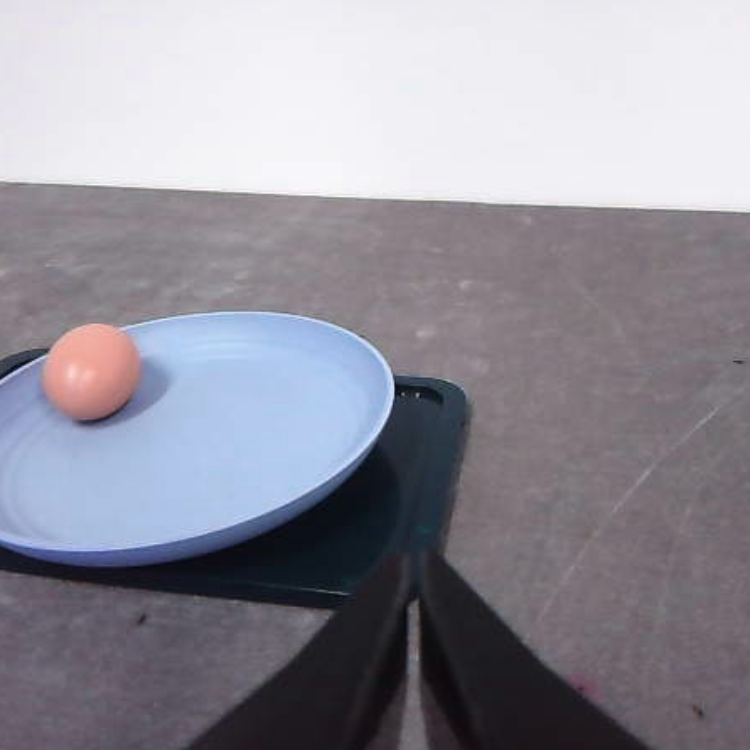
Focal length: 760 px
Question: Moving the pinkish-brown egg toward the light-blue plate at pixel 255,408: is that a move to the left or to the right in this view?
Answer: right

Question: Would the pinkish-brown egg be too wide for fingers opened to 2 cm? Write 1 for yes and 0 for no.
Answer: 1

